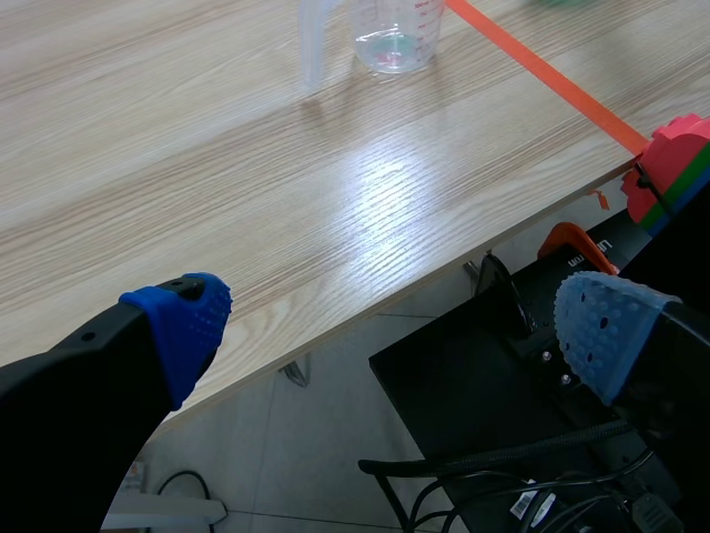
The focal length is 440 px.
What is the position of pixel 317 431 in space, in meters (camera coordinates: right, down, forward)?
(-0.088, 0.342, 0.954)

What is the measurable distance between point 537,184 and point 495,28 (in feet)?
0.621

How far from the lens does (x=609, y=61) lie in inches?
14.95

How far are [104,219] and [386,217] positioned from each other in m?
0.213

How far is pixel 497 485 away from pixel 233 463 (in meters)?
0.684

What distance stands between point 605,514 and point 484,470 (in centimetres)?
10.9

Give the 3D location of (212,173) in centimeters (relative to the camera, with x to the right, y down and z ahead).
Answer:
(-11.5, -8.0, 34.3)

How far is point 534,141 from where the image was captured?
0.340m

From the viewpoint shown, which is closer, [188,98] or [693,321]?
[693,321]

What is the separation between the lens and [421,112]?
36.2 cm

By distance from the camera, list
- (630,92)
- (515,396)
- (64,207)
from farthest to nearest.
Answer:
1. (515,396)
2. (630,92)
3. (64,207)

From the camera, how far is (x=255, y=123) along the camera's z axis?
0.367m

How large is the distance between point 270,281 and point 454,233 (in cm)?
13.1

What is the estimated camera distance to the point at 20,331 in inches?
11.28

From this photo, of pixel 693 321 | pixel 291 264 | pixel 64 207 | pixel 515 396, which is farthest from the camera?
pixel 515 396

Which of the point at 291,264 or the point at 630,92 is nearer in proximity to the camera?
the point at 291,264

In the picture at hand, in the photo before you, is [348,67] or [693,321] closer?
[693,321]

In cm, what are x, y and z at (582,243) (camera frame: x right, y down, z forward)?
(27.0, -3.8, 52.2)

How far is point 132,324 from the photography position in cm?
8.3

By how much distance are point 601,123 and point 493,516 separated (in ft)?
1.209

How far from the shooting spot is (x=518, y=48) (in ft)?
1.294

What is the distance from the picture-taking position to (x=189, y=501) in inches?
28.86

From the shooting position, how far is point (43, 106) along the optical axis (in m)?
0.396
